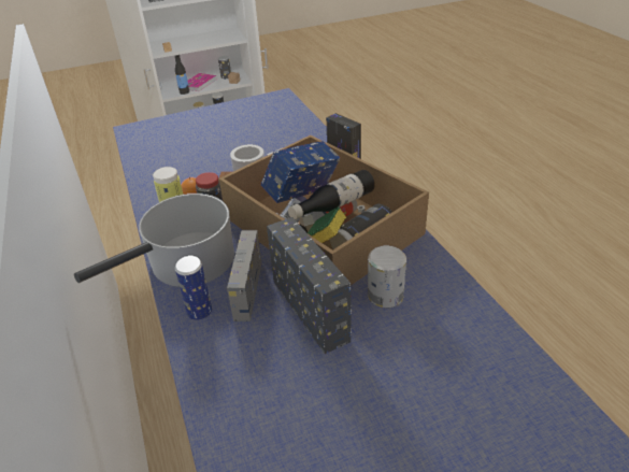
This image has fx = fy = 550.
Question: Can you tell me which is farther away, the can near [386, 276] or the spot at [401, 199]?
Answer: spot at [401, 199]

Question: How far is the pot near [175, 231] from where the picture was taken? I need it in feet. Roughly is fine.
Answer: 4

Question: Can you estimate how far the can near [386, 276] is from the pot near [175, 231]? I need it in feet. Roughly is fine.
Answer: 2

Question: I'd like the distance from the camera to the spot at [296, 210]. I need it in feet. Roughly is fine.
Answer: 4

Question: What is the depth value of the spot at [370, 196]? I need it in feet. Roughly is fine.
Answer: 5

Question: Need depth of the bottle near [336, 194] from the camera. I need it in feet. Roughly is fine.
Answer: 4

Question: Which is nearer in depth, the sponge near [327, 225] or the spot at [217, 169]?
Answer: sponge near [327, 225]

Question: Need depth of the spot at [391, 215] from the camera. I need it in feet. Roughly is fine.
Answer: 4

